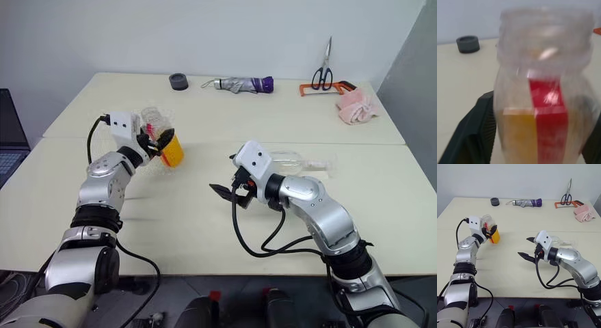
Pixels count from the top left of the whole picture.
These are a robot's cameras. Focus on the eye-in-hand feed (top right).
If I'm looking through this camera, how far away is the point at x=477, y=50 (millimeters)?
Its depth is about 413 millimeters.
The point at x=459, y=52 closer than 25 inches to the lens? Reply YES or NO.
YES
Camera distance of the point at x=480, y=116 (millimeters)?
Roughly 65 millimeters from the viewpoint.
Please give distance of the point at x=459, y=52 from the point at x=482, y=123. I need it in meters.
About 0.402 meters apart.
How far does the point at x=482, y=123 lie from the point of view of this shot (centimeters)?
It's 6.2 centimeters away.
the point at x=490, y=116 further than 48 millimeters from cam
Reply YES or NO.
YES
